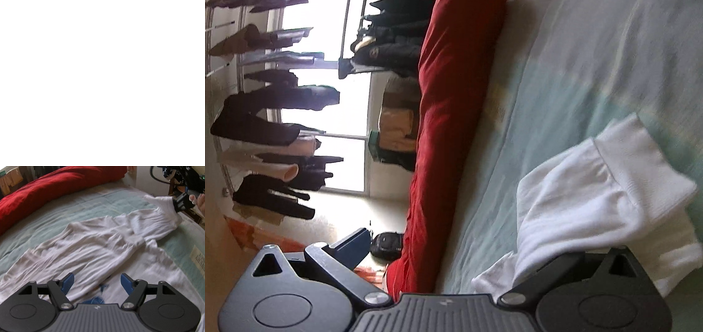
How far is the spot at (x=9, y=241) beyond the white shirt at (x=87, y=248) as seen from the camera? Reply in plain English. Approximately 6.2 cm.
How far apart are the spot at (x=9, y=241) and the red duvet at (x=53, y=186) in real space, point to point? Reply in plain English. About 32.1 cm.
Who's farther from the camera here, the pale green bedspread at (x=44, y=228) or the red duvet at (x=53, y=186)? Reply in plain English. It would be the red duvet.
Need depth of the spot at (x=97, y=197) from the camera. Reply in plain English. It's about 43.8 cm away.
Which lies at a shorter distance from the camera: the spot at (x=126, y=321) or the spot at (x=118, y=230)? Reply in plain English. The nearer one is the spot at (x=126, y=321).
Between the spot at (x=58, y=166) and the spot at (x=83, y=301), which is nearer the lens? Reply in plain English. Closer: the spot at (x=83, y=301)
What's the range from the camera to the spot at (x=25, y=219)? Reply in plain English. The camera is 38.0 cm from the spot at (x=25, y=219).
